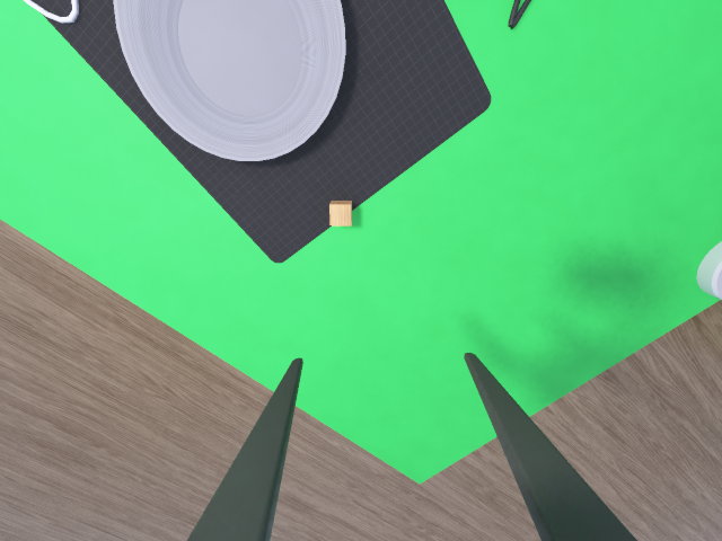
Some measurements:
Q: Depth reading at the plate near <236, 69> (centimetres)? Answer in JSON.
A: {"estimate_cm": 29.2}
Q: Is the gap between the camera and point <569, 97> smaller than 75 cm? Answer in JSON.
A: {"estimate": true}
Q: How far does the camera sit from the cube near <341, 212> (centimetres)? Answer in JSON.
A: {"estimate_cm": 32.9}
Q: What is the depth value of point <368, 221> (centimetres)? Answer in JSON.
A: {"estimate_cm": 35.8}
Q: Distance of point <502, 534> from camera < 300 cm? Answer in JSON.
A: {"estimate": true}
Q: depth of point <574, 142>
(Unit: centimetres) Answer in JSON.
A: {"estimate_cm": 32.1}
